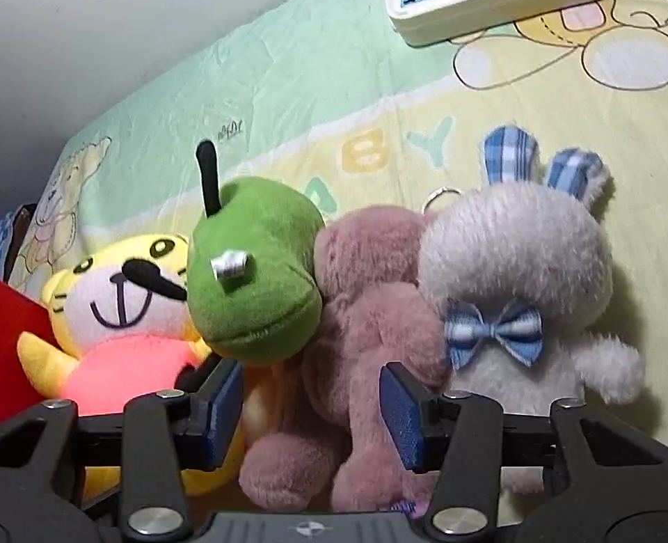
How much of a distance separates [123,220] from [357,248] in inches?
12.82

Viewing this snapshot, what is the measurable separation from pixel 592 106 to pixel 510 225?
0.470 ft

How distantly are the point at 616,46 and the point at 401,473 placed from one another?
275mm

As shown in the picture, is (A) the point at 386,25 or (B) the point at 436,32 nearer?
(B) the point at 436,32

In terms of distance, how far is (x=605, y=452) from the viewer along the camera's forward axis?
7.7cm

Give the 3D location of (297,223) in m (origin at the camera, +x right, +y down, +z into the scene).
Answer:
(-0.017, -0.023, 0.243)

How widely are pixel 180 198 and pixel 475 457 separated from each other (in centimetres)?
40.3

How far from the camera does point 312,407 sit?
0.233 m

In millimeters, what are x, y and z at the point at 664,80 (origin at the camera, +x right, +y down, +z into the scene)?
(191, -105, 238)

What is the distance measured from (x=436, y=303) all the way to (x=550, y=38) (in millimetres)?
217

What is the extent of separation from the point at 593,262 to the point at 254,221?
0.467ft

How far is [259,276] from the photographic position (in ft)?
0.652

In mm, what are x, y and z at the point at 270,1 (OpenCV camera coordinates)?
(-71, -307, 534)

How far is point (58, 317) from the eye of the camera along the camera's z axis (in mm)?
276

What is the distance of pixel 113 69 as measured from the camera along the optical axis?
0.606 m

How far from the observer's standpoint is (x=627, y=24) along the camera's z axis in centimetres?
26.8

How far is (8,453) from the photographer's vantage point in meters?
0.070

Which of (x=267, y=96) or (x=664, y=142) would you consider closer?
(x=664, y=142)

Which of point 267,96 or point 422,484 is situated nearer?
point 422,484

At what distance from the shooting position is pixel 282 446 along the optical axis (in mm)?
227

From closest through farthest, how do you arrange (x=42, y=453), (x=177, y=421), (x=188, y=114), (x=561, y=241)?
(x=42, y=453) → (x=177, y=421) → (x=561, y=241) → (x=188, y=114)

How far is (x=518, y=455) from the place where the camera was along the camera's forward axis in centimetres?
8.8

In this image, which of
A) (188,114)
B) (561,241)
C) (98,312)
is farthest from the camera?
(188,114)
